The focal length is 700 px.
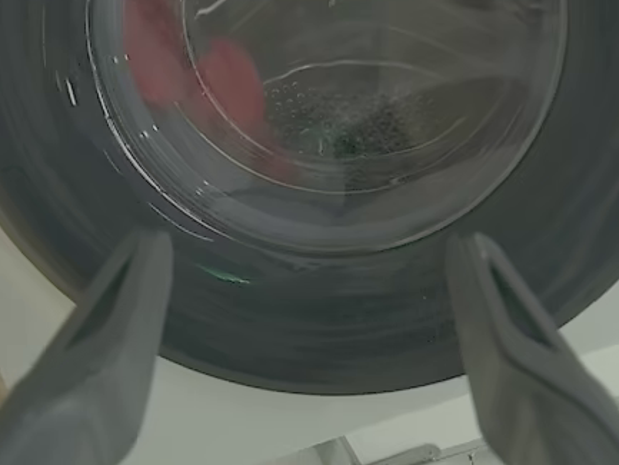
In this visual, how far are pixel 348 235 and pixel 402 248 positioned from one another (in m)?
0.04

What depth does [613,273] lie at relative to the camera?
0.43m

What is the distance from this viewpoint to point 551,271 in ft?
1.44

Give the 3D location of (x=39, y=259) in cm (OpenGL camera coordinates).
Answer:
(-17.9, -1.8, -46.4)

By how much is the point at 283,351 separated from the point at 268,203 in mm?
107

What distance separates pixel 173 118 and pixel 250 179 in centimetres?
7.2

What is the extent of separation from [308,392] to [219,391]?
8.6cm

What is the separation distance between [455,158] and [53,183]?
0.27 meters

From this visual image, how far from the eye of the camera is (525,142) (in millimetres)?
447

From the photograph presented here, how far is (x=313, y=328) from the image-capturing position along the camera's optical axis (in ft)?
1.58

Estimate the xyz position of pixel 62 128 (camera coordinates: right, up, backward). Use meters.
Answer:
(-0.155, 0.066, -0.435)

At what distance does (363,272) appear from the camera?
1.597 ft

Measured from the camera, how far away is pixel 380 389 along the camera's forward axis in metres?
0.48

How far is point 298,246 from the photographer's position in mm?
500

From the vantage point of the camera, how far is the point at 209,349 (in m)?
0.49

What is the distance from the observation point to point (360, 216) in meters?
0.50

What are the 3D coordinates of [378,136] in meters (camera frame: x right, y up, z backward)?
(0.049, 0.069, -0.493)
